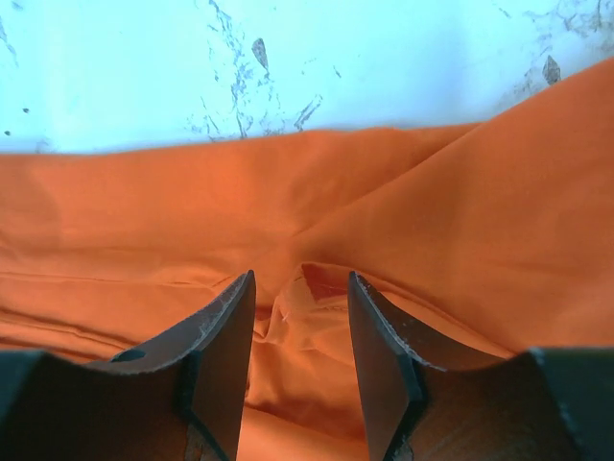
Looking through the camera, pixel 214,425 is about 83 mm away.
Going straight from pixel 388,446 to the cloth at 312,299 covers 84 mm.
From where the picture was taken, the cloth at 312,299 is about 160 mm away.
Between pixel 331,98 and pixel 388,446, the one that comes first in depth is pixel 388,446.
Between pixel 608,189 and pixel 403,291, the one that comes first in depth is pixel 608,189.
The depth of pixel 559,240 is 140 mm.
